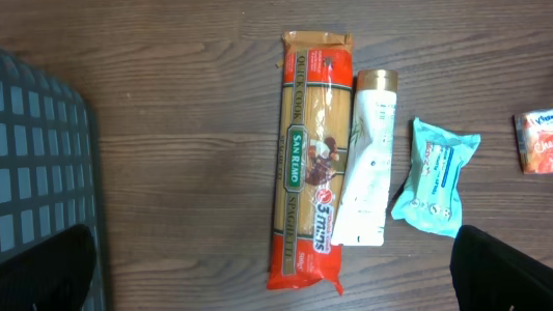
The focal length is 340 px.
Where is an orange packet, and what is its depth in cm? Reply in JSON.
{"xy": [544, 125], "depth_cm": 39.6}
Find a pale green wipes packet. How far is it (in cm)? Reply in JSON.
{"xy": [429, 206], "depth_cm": 39.5}
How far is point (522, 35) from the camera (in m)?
0.43
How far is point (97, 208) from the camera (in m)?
0.43
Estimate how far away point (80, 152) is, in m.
0.40
